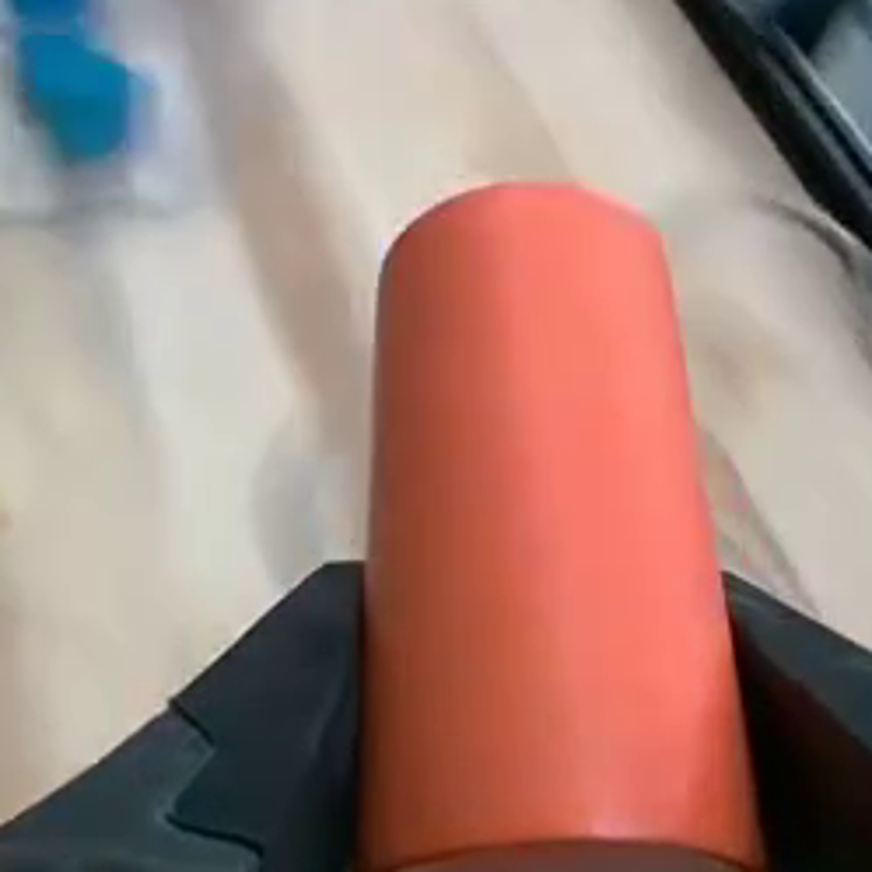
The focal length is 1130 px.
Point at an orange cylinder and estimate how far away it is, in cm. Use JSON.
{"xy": [558, 803], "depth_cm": 7.3}
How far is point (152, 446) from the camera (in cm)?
33.0
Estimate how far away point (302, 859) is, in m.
0.070
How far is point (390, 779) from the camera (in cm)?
7.9
